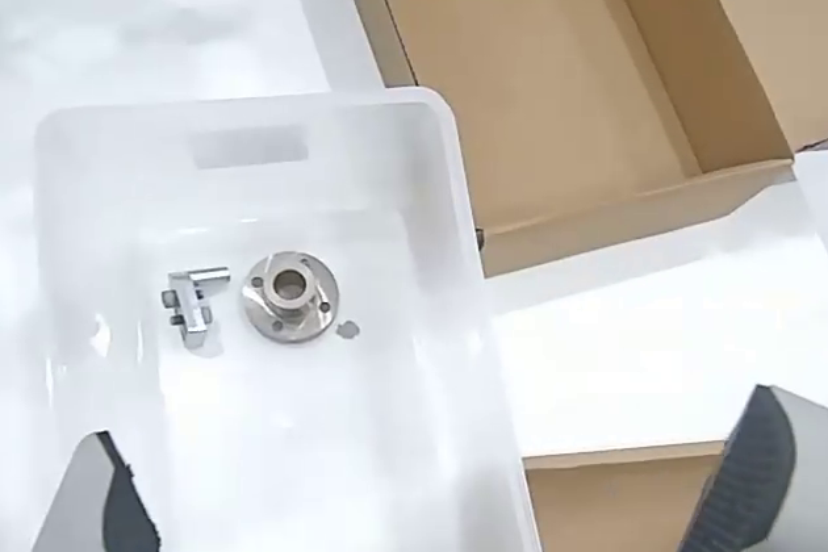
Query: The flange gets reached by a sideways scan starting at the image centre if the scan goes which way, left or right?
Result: left
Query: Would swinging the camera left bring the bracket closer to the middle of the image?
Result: yes
